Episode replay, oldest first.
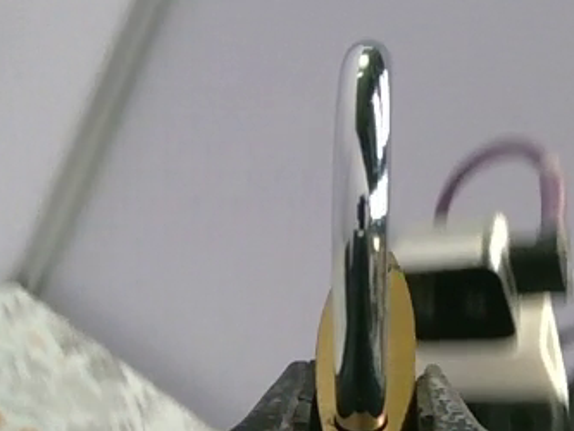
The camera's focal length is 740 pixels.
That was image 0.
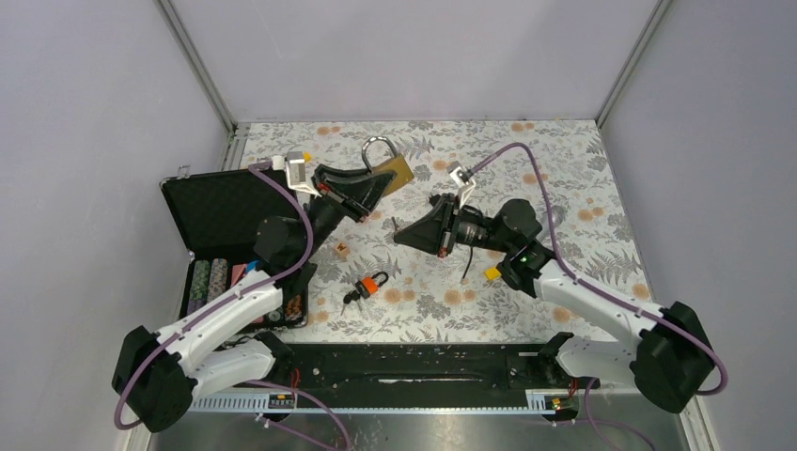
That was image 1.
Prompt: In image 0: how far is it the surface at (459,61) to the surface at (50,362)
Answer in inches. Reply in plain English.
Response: Looks like 21.9 in.

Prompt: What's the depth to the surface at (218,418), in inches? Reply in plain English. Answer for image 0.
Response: Depth: 34.9 in.

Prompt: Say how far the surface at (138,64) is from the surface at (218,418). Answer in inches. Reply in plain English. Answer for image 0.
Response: About 17.1 in apart.

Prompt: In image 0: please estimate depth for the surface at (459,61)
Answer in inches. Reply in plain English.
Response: It's about 30.6 in away.

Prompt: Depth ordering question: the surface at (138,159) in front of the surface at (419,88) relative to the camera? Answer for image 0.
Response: no

